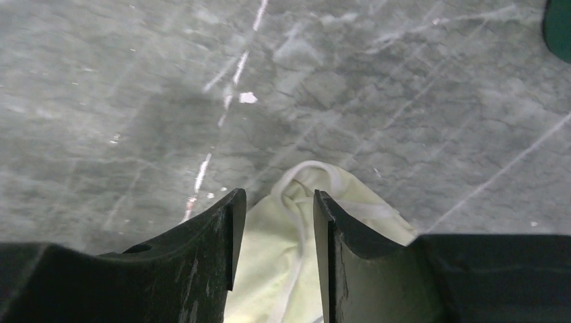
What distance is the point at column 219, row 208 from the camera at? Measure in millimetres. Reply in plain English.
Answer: The estimated depth of the point at column 219, row 208 from the camera is 118 millimeters.
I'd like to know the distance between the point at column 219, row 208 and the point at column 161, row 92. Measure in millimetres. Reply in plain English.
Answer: The 3D distance between the point at column 219, row 208 and the point at column 161, row 92 comes to 74 millimeters.
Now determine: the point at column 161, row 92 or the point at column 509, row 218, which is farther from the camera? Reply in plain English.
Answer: Of the point at column 161, row 92 and the point at column 509, row 218, the one with the larger depth is the point at column 509, row 218.
